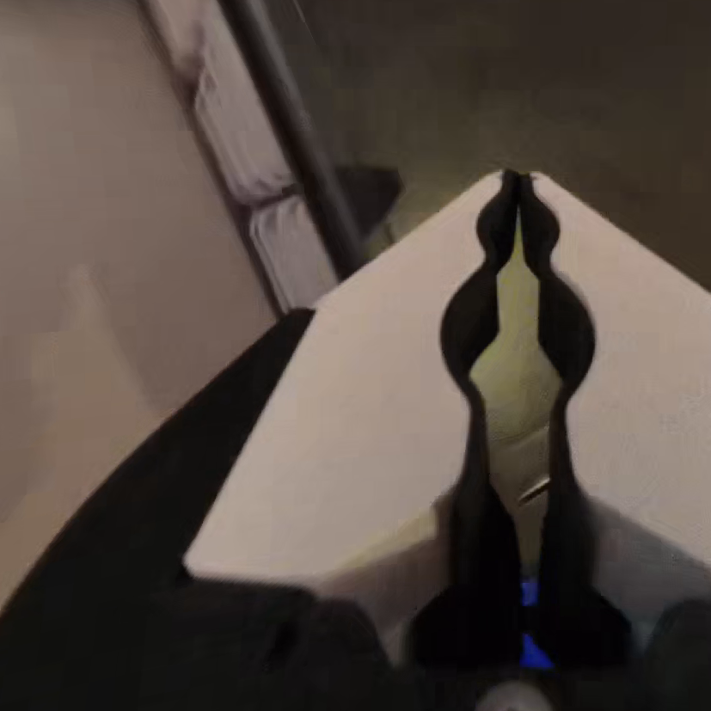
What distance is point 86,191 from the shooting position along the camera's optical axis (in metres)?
0.368

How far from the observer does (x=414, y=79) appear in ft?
0.582

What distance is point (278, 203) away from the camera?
0.910ft

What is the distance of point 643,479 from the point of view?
0.229 feet

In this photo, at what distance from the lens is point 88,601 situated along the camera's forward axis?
0.239ft

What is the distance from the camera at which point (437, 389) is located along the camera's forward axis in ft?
0.276

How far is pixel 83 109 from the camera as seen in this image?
361 millimetres

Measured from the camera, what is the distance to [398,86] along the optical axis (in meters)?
0.177

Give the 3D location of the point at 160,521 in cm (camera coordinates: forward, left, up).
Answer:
(7.8, 1.7, -1.5)

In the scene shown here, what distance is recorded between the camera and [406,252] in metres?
0.107
